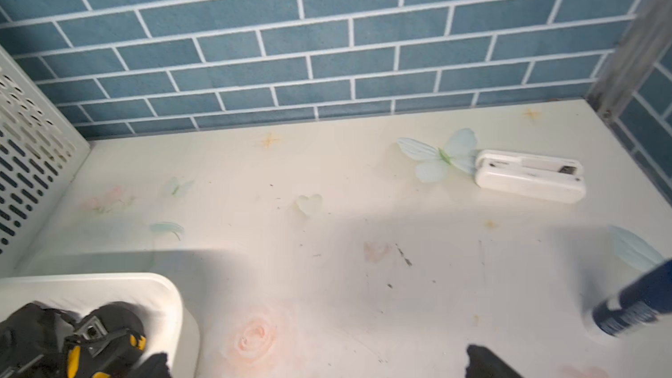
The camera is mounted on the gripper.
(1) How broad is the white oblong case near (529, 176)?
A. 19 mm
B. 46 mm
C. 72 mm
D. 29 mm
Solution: B.
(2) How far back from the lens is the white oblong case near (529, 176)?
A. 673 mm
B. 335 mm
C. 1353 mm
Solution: B.
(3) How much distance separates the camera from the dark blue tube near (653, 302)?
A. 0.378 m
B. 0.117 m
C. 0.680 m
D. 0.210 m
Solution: D.
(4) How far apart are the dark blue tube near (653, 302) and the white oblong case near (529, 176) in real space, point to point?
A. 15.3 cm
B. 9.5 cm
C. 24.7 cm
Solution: A.
